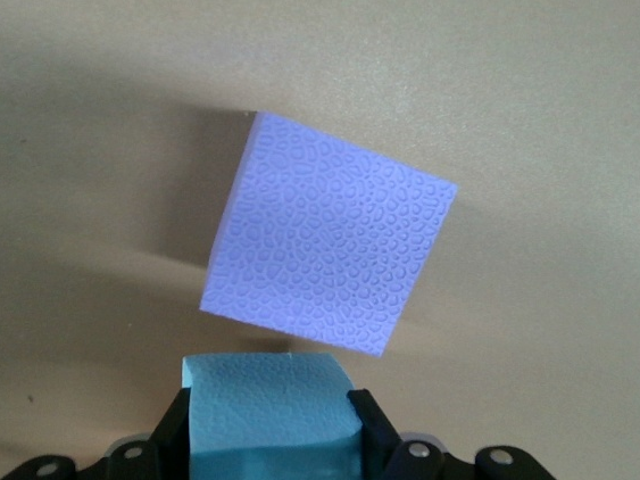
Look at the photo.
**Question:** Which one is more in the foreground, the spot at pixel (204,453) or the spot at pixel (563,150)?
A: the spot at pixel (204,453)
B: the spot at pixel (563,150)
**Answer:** A

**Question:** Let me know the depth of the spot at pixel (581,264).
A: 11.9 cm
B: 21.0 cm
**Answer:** B

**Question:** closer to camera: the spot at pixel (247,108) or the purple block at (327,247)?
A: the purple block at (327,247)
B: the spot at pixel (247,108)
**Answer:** A

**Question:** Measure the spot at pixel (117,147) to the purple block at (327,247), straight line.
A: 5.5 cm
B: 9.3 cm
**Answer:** B

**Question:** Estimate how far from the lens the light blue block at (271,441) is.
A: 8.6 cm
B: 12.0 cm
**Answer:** B

